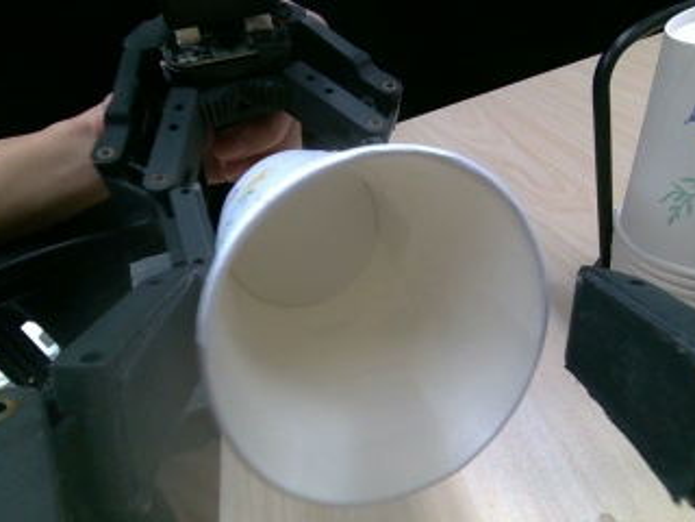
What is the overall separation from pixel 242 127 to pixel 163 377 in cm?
15.2

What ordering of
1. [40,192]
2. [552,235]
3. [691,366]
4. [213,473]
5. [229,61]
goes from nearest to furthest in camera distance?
[691,366], [229,61], [213,473], [552,235], [40,192]

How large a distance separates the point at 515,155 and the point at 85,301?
380mm

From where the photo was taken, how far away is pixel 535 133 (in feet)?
1.315

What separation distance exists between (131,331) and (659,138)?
18.3cm

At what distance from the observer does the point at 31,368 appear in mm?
1388

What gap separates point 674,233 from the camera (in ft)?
0.572

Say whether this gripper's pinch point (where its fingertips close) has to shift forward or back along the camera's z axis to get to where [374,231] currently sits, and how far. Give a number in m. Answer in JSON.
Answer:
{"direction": "forward", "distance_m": 0.036}

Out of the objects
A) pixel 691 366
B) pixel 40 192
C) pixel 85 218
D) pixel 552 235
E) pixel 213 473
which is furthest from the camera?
pixel 85 218

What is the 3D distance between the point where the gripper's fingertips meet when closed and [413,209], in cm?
2.6

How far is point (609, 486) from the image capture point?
7.03 inches

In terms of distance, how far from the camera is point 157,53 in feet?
0.586

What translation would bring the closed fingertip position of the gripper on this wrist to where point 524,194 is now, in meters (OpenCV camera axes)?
(0.119, -0.054, 0.226)

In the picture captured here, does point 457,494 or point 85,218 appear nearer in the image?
point 457,494

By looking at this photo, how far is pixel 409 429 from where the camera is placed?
0.342 feet

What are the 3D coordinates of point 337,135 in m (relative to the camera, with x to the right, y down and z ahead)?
(-0.004, -0.045, 0.171)

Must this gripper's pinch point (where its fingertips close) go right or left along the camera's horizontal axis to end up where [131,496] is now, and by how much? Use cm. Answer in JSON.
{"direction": "left", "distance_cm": 3.7}

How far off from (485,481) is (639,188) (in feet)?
0.436

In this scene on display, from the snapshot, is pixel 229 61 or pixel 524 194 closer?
pixel 229 61

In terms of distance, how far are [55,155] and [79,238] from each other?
0.065 m

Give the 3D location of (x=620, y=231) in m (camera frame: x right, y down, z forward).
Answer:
(0.119, -0.013, 0.205)

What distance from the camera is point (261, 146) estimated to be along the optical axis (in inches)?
8.23

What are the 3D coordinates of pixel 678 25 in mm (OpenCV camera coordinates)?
(113, -80, 160)

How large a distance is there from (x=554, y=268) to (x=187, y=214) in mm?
216

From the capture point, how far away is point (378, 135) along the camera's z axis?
0.533ft

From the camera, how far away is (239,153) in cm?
20.8
